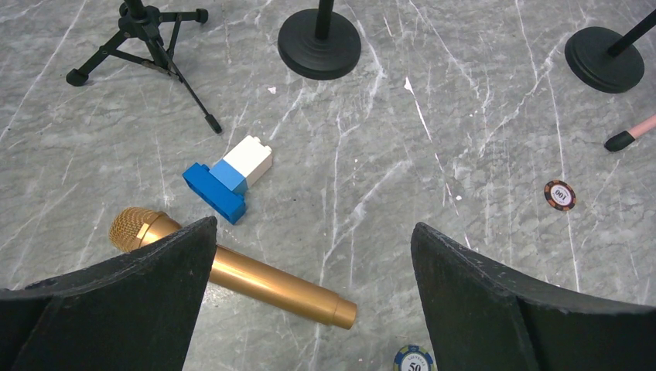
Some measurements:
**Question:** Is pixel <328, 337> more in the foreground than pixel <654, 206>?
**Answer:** Yes.

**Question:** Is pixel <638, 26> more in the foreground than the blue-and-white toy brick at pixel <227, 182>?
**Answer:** No.

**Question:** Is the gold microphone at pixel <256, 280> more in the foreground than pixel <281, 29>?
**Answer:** Yes.

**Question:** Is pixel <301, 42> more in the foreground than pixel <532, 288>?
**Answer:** No.

